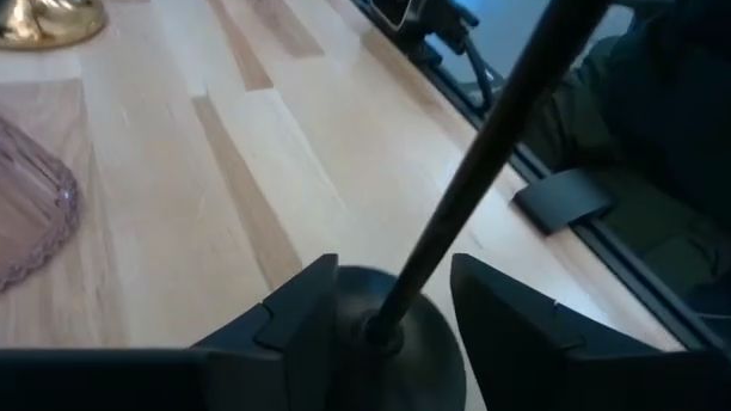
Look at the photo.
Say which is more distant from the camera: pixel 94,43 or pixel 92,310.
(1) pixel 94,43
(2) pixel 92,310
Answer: 1
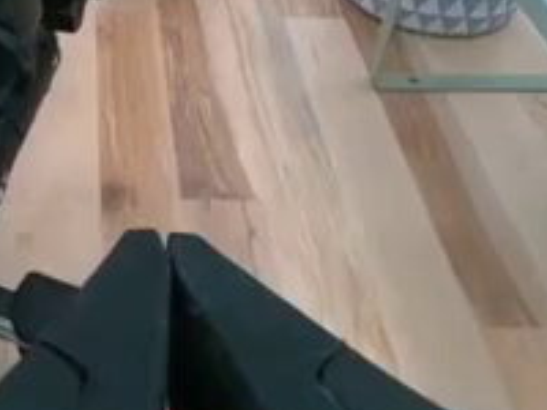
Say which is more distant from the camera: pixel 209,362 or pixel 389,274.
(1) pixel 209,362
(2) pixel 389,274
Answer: 2
